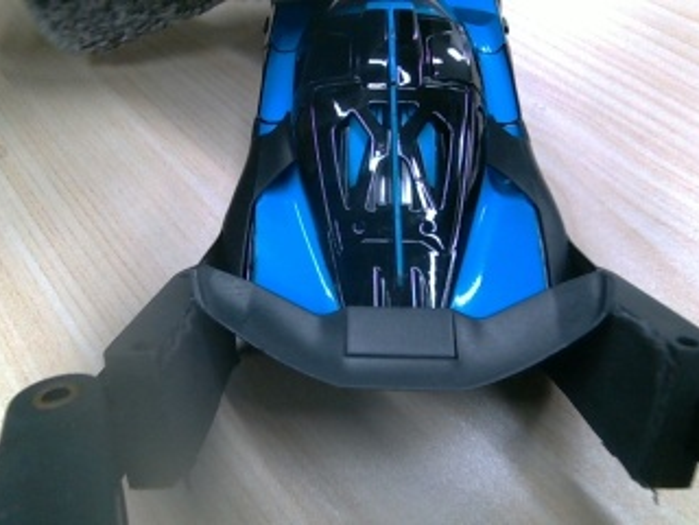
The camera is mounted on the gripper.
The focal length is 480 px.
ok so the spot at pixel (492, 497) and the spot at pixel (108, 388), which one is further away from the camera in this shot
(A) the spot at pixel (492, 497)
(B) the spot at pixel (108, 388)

(A)

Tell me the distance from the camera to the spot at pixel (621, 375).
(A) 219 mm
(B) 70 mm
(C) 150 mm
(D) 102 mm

(B)

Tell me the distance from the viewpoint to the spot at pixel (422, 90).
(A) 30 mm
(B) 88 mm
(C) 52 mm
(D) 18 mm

(B)

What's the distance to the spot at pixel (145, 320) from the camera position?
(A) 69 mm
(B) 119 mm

(A)

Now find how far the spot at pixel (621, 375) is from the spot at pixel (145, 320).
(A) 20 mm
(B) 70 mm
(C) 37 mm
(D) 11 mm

(B)

